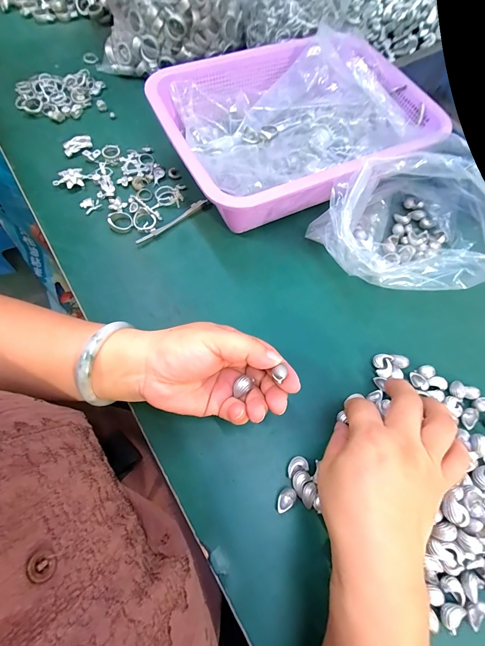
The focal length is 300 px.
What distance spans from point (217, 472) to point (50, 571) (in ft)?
0.463

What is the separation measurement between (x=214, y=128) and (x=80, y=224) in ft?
0.675

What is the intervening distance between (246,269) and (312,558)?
0.897 feet

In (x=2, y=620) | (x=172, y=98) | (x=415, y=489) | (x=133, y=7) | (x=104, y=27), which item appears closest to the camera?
(x=2, y=620)

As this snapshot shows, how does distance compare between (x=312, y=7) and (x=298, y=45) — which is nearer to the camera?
(x=298, y=45)

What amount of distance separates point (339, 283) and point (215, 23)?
40.4 centimetres

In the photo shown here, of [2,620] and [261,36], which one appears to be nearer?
[2,620]

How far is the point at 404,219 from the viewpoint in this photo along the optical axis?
1.230 ft

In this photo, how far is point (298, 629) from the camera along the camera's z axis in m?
0.219

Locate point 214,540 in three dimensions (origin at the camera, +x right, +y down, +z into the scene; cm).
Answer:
(-2.2, 17.3, 24.0)

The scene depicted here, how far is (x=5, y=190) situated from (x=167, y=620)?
2.785 ft

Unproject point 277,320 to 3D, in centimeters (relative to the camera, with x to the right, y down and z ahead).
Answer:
(3.7, -0.3, 32.3)

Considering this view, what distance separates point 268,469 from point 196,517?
0.069 metres

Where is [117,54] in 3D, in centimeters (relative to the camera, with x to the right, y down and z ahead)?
(-18.9, -40.5, 45.5)

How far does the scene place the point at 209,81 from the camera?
0.370 m

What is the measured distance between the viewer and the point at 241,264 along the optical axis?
0.347m

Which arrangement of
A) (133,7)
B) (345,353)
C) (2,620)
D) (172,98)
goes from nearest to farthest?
1. (2,620)
2. (345,353)
3. (172,98)
4. (133,7)

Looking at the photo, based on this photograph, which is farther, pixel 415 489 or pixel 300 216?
pixel 300 216

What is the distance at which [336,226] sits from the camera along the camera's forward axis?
0.283 m

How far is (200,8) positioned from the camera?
0.393m

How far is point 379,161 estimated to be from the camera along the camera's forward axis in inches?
11.69

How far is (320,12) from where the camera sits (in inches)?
16.68

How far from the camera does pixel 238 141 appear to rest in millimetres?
375
